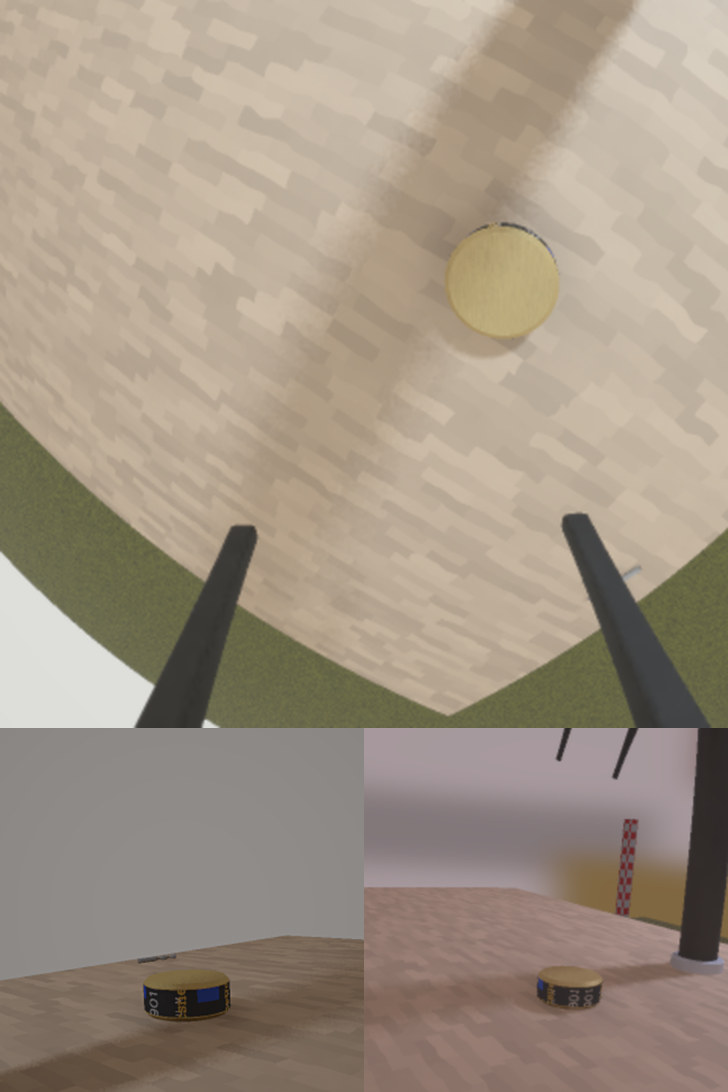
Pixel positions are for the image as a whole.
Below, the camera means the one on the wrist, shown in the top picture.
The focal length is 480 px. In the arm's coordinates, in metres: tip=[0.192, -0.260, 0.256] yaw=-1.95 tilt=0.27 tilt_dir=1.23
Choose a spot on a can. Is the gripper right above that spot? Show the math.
Can: pixel (502, 279)
Where the gripper would land: (497, 282)
Offset right in the picture ≈ 0.004 m
Offset up in the picture ≈ 0.001 m
Picture right, in the arm's axes = (cos(yaw), sin(yaw)) = (cos(-1.95), sin(-1.95)) = (-0.370, -0.929)
Picture up, in the arm's axes = (-sin(yaw), cos(yaw)) = (0.929, -0.370)
Move = offset right × picture right + offset up × picture up = 0.004 × (-0.370, -0.929) + 0.001 × (0.929, -0.370) = (-0.001, -0.004) m
New position = tip + move = (0.192, -0.260) + (-0.001, -0.004) = (0.191, -0.264) m
Distance to move = √((-0.001)² + (-0.004)²) = 0.004 m
Lined up (within 0.02 m)? 0.004 < 0.02, so yes
